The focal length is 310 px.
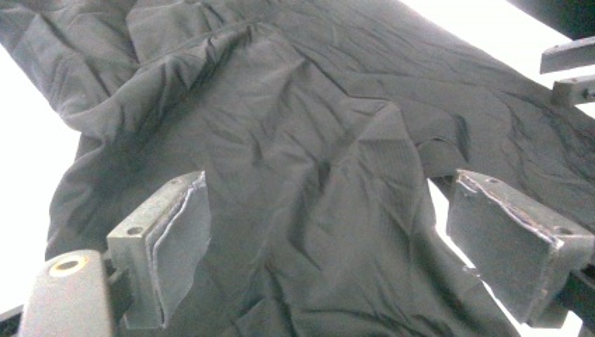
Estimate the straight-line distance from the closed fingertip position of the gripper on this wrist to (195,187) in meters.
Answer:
0.047

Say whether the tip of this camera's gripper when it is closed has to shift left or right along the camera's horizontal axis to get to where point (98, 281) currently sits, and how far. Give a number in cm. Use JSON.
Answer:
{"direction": "left", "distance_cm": 4.6}

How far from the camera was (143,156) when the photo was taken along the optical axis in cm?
17.8

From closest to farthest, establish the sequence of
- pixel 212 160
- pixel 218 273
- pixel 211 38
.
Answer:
pixel 218 273 < pixel 212 160 < pixel 211 38

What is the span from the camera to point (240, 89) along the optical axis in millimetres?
222

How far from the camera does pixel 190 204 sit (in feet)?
0.271

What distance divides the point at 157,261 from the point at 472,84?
0.313m

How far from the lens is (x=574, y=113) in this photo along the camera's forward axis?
11.54 inches

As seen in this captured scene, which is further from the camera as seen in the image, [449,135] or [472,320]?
[449,135]

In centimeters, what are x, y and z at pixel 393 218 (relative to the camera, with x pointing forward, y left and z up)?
(19.3, -6.1, -3.1)

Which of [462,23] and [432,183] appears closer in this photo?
[432,183]

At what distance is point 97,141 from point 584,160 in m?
0.377

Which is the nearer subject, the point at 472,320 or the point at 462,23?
the point at 472,320

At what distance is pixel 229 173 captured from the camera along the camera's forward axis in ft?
0.609

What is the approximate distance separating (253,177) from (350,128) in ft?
0.275

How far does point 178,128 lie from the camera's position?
193 mm

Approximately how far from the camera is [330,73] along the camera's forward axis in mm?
253

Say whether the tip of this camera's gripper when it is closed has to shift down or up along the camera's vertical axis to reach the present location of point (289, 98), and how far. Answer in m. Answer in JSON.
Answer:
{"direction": "up", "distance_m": 0.060}

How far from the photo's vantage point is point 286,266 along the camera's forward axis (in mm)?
164

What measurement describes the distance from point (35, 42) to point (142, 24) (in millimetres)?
68

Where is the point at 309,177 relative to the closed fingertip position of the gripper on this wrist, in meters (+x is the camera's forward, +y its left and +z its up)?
(0.082, 0.002, 0.002)

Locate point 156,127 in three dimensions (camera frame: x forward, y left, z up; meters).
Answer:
(0.184, 0.085, 0.025)

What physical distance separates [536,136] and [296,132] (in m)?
0.219

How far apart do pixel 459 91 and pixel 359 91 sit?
4.02 inches

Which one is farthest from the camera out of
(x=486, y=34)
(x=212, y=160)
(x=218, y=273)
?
(x=486, y=34)

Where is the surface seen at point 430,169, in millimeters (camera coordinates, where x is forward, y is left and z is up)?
(221, -96, 0)

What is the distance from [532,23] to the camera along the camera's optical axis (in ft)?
1.267
